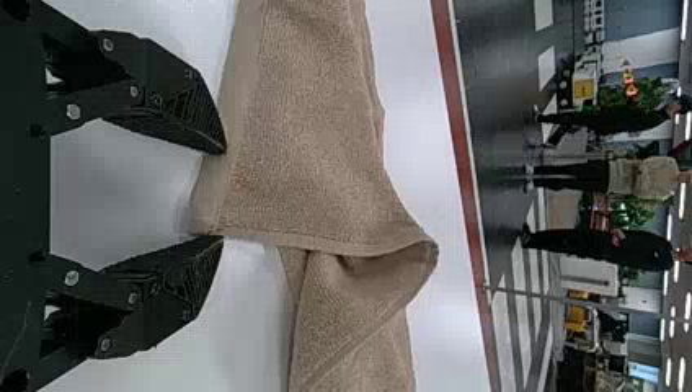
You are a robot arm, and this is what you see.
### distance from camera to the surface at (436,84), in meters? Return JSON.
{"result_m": 0.447}

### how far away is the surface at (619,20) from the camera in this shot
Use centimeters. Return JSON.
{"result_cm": 1158.1}

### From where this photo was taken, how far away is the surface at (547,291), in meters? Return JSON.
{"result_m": 6.252}

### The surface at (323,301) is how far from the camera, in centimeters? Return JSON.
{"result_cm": 25.6}

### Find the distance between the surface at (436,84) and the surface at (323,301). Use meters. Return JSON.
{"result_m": 0.317}

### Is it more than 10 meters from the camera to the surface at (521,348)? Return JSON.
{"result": false}

